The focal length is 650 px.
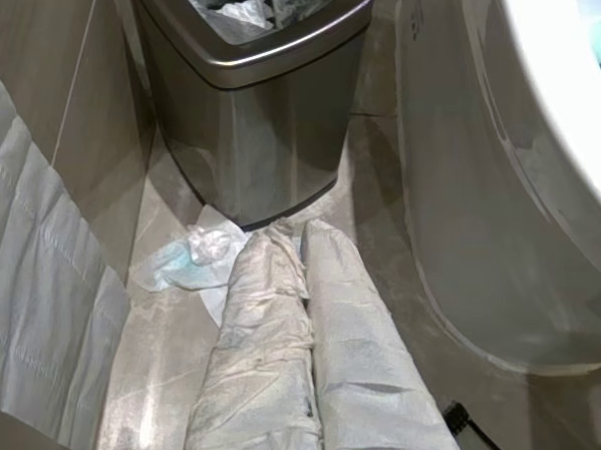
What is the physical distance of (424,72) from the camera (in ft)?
2.18

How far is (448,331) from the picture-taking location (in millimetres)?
771

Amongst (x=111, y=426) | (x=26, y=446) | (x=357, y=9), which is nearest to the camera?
(x=26, y=446)

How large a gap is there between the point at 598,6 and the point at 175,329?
1.801 feet

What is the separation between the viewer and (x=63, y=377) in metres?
0.33

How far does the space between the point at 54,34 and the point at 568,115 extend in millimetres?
390

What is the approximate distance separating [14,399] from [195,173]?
1.724 ft

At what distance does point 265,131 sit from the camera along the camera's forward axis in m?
0.67

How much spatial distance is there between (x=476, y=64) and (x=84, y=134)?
36.3 cm

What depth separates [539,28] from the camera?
1.437ft

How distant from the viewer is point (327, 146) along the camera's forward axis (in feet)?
2.47

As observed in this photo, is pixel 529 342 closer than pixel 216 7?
Yes

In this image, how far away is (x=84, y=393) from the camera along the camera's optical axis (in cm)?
36.5

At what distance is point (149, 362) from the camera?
75.9cm

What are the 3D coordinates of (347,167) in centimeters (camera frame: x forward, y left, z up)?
(88.6, -6.0, 7.4)

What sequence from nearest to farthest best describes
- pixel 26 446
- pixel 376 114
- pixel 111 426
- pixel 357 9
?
1. pixel 26 446
2. pixel 357 9
3. pixel 111 426
4. pixel 376 114

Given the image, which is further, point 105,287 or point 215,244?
point 215,244

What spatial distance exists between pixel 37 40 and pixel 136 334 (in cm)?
38.9

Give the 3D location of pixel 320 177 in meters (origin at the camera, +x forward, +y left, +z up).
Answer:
(0.800, -0.022, 0.055)

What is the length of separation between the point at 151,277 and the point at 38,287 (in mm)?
533

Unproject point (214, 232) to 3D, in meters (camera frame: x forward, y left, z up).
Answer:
(0.832, 0.112, -0.010)

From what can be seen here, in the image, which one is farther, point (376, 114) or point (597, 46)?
point (376, 114)

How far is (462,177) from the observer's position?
0.57 metres
